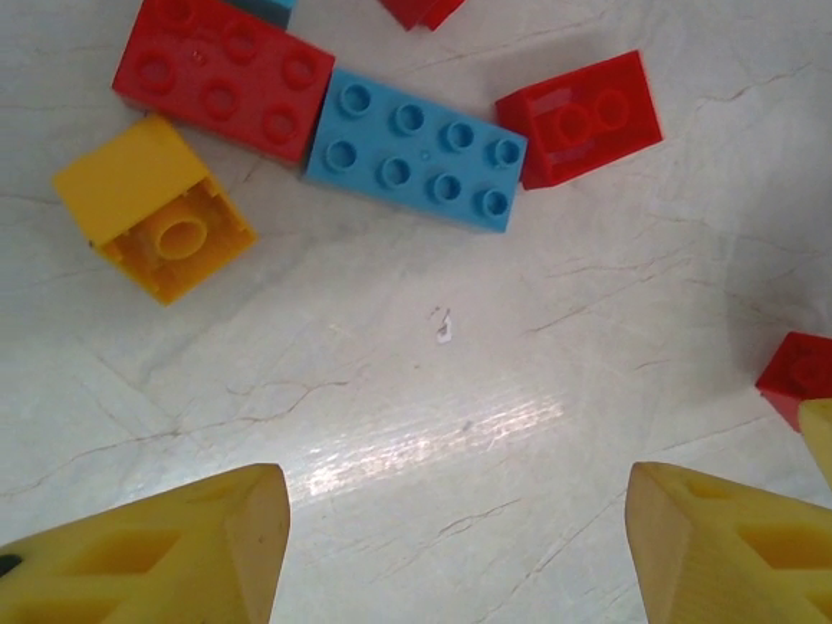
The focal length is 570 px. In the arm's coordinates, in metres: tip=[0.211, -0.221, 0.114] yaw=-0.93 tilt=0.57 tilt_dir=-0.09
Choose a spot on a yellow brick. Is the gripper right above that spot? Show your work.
Yellow brick: at (157, 209)
Spot straight below the gripper: (334, 379)
Error right in the picture ≈ -0.048 m
Error up in the picture ≈ 0.051 m
Picture right, in the arm's axes = (cos(yaw), sin(yaw)) = (cos(-0.93), sin(-0.93)) = (0.598, -0.802)
Picture up, in the arm's axes = (-sin(yaw), cos(yaw)) = (0.802, 0.598)
Move = error right × picture right + error up × picture up = -0.048 × (0.598, -0.802) + 0.051 × (0.802, 0.598) = (0.012, 0.069) m
New position = tip + move = (0.211, -0.221) + (0.012, 0.069) = (0.223, -0.152) m
Distance to move = √(0.012² + 0.069²) = 0.070 m
Lined up (within 0.02 m)? 0.070 ≥ 0.02, so no
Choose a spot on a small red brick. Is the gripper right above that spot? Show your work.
Small red brick: at (578, 117)
Spot straight below the gripper: (334, 379)
Error right in the picture ≈ 0.074 m
Error up in the picture ≈ 0.084 m
Picture right, in the arm's axes = (cos(yaw), sin(yaw)) = (cos(-0.93), sin(-0.93)) = (0.598, -0.802)
Picture up, in the arm's axes = (-sin(yaw), cos(yaw)) = (0.802, 0.598)
Move = error right × picture right + error up × picture up = 0.074 × (0.598, -0.802) + 0.084 × (0.802, 0.598) = (0.112, -0.009) m
New position = tip + move = (0.211, -0.221) + (0.112, -0.009) = (0.323, -0.230) m
Distance to move = √(0.112² + (-0.009)²) = 0.112 m
Lined up (within 0.02 m)? 0.112 ≥ 0.02, so no
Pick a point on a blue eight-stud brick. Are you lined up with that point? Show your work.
Blue eight-stud brick: at (417, 150)
Spot straight below the gripper: (334, 379)
Error right in the picture ≈ 0.020 m
Error up in the picture ≈ 0.070 m
Picture right, in the arm's axes = (cos(yaw), sin(yaw)) = (cos(-0.93), sin(-0.93)) = (0.598, -0.802)
Picture up, in the arm's axes = (-sin(yaw), cos(yaw)) = (0.802, 0.598)
Move = error right × picture right + error up × picture up = 0.020 × (0.598, -0.802) + 0.070 × (0.802, 0.598) = (0.068, 0.026) m
New position = tip + move = (0.211, -0.221) + (0.068, 0.026) = (0.279, -0.195) m
Distance to move = √(0.068² + 0.026²) = 0.073 m
Lined up (within 0.02 m)? 0.073 ≥ 0.02, so no
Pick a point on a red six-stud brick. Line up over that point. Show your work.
Red six-stud brick: at (223, 68)
Spot straight below the gripper: (334, 379)
Error right in the picture ≈ -0.033 m
Error up in the picture ≈ 0.088 m
Picture right, in the arm's axes = (cos(yaw), sin(yaw)) = (cos(-0.93), sin(-0.93)) = (0.598, -0.802)
Picture up, in the arm's axes = (-sin(yaw), cos(yaw)) = (0.802, 0.598)
Move = error right × picture right + error up × picture up = -0.033 × (0.598, -0.802) + 0.088 × (0.802, 0.598) = (0.051, 0.079) m
New position = tip + move = (0.211, -0.221) + (0.051, 0.079) = (0.262, -0.142) m
Distance to move = √(0.051² + 0.079²) = 0.094 m
Lined up before the move (within 0.02 m)? 0.094 ≥ 0.02, so no
